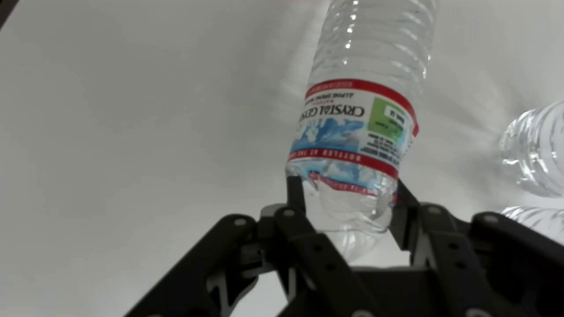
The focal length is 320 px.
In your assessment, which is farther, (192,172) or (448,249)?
(192,172)

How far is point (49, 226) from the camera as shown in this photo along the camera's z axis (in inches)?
8.68

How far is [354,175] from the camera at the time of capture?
0.488 feet

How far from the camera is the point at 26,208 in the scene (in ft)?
0.722

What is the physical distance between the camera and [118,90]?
22.9 cm

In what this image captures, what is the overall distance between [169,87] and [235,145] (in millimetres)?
63

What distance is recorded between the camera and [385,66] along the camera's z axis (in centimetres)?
15.8

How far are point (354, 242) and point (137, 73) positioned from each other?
18.8cm

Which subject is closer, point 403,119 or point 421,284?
point 421,284

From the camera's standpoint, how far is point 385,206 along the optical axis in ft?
0.495

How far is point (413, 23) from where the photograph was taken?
0.540 feet

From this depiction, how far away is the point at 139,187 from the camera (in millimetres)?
226

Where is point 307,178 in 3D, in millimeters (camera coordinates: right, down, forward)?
(12, 9, 157)

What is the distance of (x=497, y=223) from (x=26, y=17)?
1.001ft

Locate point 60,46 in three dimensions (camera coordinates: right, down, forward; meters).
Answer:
(-0.157, -0.080, 0.228)

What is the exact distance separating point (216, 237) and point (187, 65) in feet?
0.539

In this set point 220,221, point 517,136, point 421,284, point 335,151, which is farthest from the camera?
point 517,136

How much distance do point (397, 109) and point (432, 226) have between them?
6.3 centimetres

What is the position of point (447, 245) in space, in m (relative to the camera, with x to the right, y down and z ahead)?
(0.049, 0.026, 0.097)

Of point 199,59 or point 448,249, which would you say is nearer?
point 448,249

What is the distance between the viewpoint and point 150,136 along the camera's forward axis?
0.229 m

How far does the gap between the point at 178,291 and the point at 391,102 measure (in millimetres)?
122

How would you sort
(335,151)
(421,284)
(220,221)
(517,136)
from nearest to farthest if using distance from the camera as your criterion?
(421,284)
(220,221)
(335,151)
(517,136)
